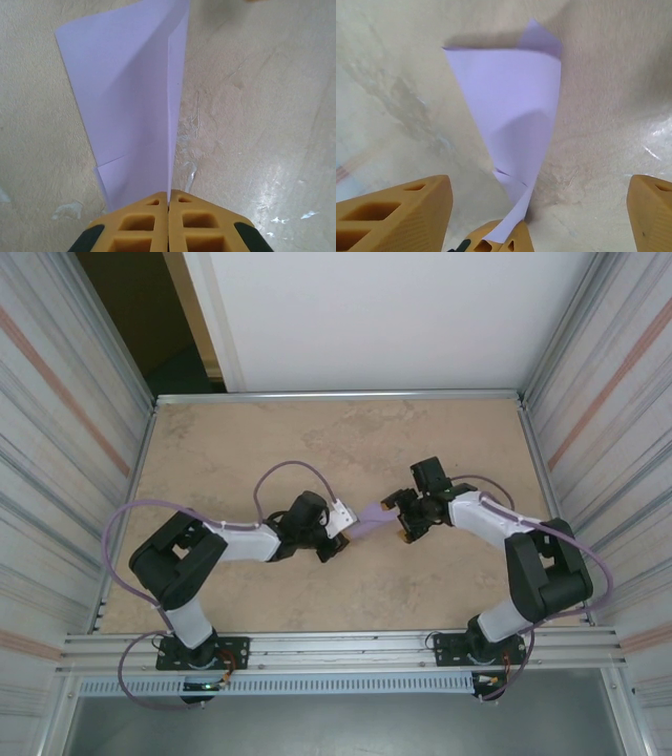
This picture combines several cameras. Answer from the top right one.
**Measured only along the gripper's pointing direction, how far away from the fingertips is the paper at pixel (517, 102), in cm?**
6.2 cm

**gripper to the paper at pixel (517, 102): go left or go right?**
left

